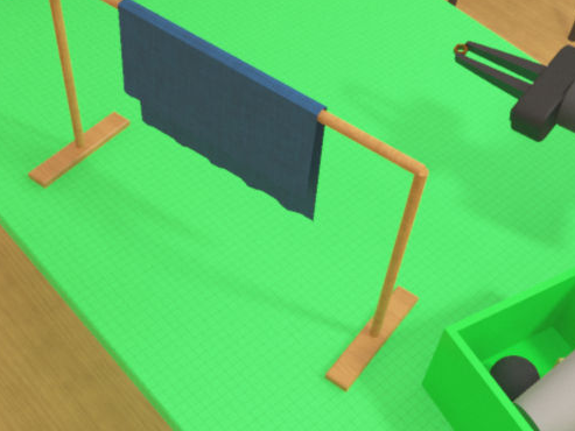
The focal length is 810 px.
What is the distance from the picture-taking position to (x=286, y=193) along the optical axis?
897mm

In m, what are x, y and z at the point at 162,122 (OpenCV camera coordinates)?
(-0.149, -0.110, 0.967)

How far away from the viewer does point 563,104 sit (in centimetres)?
95.8

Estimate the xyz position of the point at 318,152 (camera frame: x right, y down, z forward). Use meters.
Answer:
(0.032, -0.065, 0.821)

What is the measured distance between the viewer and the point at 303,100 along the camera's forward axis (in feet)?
2.523

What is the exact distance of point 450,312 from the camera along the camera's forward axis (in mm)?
983

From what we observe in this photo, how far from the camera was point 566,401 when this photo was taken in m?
0.766

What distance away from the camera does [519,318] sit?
893 millimetres

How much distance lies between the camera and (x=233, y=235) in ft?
3.401

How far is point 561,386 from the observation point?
0.775 m
